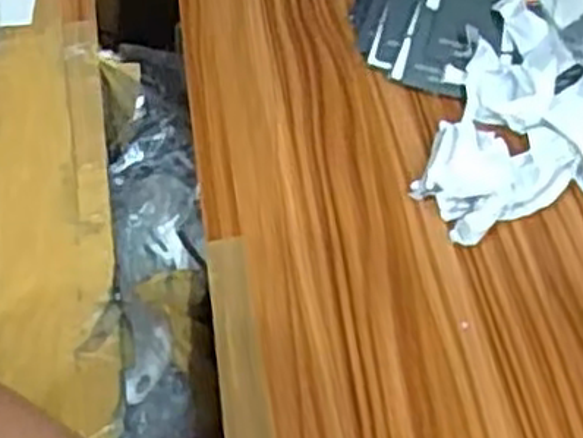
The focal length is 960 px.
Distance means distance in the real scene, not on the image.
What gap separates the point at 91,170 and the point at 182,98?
0.466 ft

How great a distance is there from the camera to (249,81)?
0.745m

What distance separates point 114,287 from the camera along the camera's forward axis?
0.618 meters

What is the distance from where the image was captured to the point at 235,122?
0.724 metres

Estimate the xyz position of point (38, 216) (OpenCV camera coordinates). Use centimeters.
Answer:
(-17.5, -0.2, 65.9)

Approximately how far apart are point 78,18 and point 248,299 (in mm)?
300

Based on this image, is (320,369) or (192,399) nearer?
(320,369)

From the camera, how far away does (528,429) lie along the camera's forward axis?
0.567 m

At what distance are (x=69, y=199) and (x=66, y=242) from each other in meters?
0.035

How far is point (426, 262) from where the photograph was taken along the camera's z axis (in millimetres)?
624

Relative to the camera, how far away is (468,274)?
62.6 cm

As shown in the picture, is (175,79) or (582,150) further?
(175,79)

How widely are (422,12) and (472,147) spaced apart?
0.420 ft

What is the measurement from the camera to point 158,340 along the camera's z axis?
27.21 inches

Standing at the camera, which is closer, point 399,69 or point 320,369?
point 320,369

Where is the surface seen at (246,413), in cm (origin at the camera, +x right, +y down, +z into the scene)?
(-2.7, 11.7, 58.7)

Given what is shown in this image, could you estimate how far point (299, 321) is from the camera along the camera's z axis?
608 millimetres

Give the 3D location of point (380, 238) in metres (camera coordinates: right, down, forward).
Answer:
(0.057, 0.012, 0.634)

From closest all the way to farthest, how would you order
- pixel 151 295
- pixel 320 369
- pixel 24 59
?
pixel 320 369, pixel 151 295, pixel 24 59

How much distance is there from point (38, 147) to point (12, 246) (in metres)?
0.086

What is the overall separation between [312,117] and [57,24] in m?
0.228

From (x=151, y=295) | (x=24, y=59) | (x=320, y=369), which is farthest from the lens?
(x=24, y=59)

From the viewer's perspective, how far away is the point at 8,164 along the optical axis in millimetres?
689
